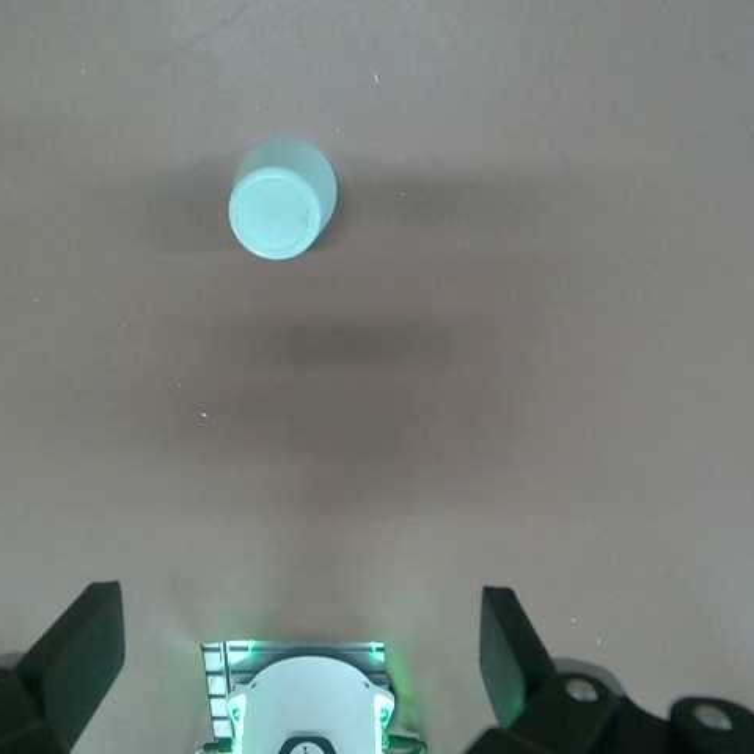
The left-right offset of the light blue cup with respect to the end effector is 2.6 cm to the left.
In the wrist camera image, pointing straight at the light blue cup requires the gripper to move up.
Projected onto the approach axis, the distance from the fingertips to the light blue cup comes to 21.8 cm.
